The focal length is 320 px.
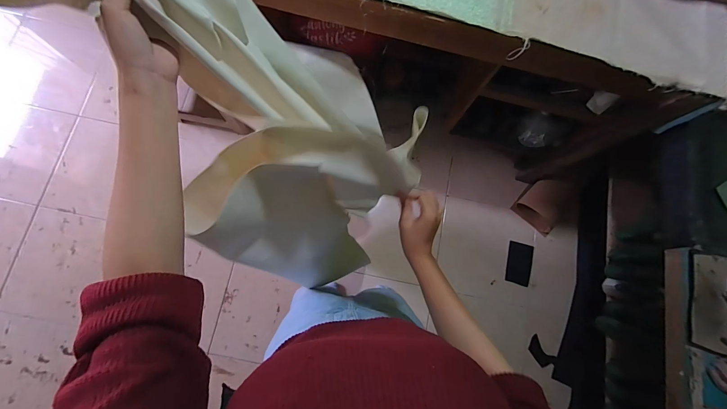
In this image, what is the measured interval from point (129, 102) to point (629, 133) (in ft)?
3.845

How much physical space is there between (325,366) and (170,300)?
0.150 metres

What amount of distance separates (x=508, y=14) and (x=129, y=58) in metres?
0.725

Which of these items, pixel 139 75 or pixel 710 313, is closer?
pixel 139 75

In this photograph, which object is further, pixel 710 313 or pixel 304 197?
pixel 710 313

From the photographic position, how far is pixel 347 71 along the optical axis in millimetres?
866

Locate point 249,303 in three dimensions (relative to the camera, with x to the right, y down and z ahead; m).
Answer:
(-0.437, 0.377, 1.207)

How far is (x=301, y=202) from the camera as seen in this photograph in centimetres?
50.9

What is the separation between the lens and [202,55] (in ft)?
1.132

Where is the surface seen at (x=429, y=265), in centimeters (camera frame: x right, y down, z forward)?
(10.1, 9.3, 48.0)

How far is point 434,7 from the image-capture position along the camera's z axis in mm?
685

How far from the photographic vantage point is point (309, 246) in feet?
1.896

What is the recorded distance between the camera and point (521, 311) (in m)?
1.248

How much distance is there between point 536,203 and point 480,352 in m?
1.068

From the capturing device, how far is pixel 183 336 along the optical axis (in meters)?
0.275

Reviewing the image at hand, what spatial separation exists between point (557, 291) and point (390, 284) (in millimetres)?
666

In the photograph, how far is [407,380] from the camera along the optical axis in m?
0.232

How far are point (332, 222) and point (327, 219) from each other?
0.064ft

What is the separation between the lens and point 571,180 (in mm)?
1231

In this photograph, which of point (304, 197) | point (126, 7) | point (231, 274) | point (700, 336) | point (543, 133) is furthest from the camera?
point (231, 274)

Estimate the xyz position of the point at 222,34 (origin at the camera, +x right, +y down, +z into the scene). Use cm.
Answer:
(-16.2, -19.5, 36.3)

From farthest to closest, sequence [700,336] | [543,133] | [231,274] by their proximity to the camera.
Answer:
[231,274], [543,133], [700,336]

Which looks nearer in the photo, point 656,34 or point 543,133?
point 656,34
